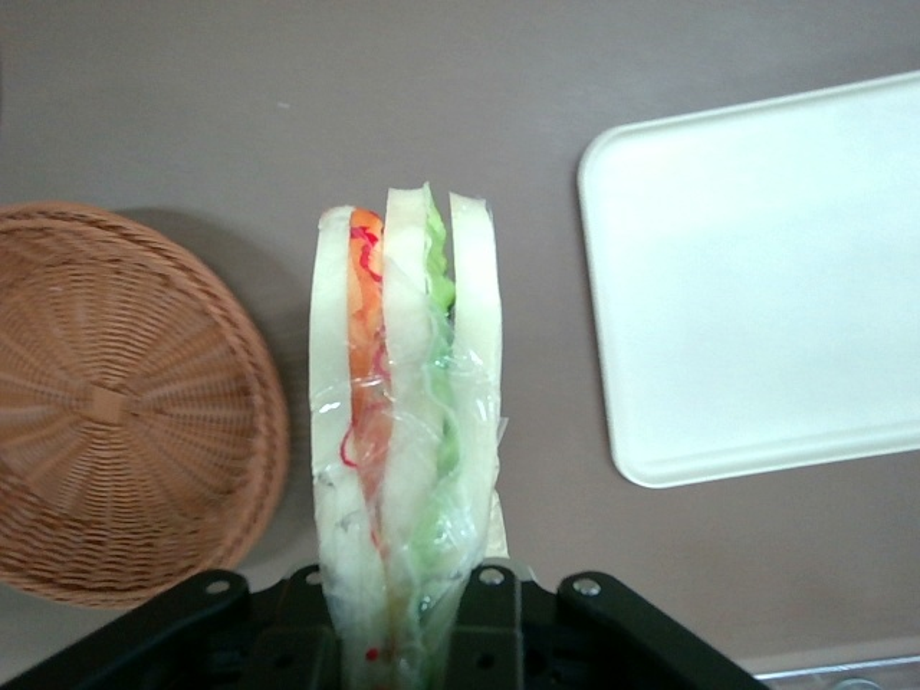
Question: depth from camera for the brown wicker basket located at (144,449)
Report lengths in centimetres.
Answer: 42.3 centimetres

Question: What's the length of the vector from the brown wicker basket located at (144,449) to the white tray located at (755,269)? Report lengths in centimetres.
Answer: 47.2 centimetres

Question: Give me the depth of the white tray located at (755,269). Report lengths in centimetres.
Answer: 39.6 centimetres

